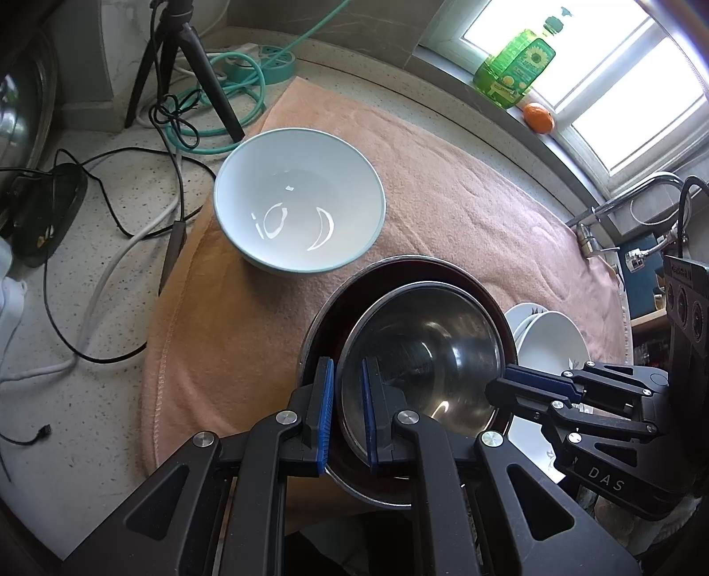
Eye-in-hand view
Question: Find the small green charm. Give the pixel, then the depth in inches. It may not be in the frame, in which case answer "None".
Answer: None

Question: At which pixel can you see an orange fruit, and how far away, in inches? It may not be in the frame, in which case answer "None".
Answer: (538,118), 14 inches

